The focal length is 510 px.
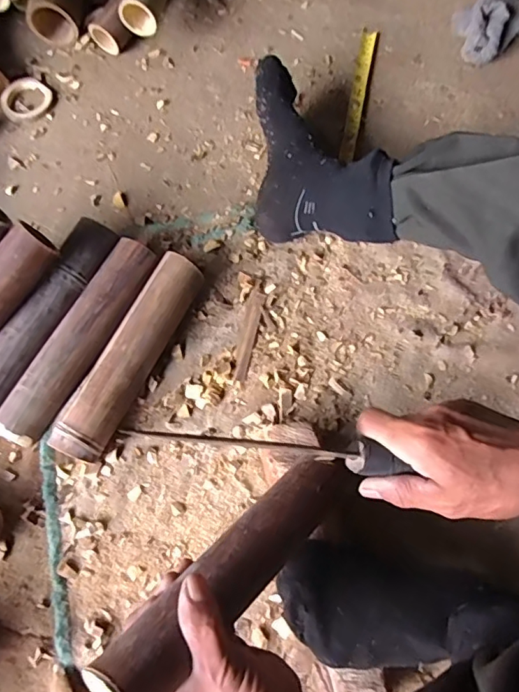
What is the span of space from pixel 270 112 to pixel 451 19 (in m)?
0.36

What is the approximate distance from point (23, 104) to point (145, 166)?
228 millimetres

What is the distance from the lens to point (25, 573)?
0.56 meters

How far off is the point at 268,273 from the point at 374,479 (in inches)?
13.99

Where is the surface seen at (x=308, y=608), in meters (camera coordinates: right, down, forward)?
(0.045, 0.242, 0.460)

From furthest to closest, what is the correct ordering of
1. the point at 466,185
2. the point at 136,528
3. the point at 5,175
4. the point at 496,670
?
the point at 5,175 → the point at 136,528 → the point at 466,185 → the point at 496,670

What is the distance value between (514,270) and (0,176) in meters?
0.70

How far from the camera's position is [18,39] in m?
0.83

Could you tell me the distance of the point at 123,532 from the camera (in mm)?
569

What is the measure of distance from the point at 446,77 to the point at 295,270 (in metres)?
0.39

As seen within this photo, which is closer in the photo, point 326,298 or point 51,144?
point 326,298

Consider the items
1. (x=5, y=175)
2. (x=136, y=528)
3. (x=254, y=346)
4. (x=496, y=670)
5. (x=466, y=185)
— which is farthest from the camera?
(x=5, y=175)

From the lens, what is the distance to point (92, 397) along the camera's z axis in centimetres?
56.8

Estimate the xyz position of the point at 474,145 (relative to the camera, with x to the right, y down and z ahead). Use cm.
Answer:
(21.6, -20.0, 53.0)

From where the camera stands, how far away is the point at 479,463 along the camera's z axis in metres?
0.35

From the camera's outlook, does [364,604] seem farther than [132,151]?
No

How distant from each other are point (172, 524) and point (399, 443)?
31.1 centimetres

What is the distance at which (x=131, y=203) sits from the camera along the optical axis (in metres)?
0.73

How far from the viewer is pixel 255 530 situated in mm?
418

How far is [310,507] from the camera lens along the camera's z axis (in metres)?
0.46

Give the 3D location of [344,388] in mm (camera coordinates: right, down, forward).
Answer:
(103, 53, 620)

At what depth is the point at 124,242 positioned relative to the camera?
0.63 m

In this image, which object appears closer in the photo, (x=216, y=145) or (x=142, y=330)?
(x=142, y=330)
